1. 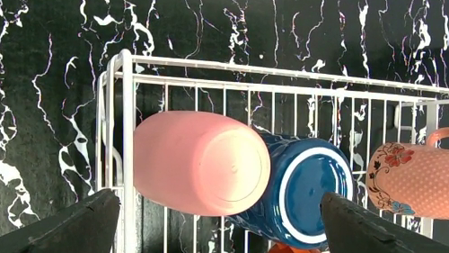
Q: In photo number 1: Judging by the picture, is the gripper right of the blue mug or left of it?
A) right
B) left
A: B
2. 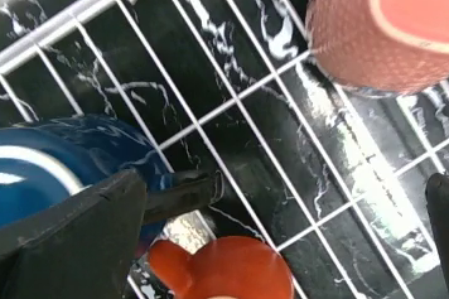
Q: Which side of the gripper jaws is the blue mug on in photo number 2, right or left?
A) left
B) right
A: A
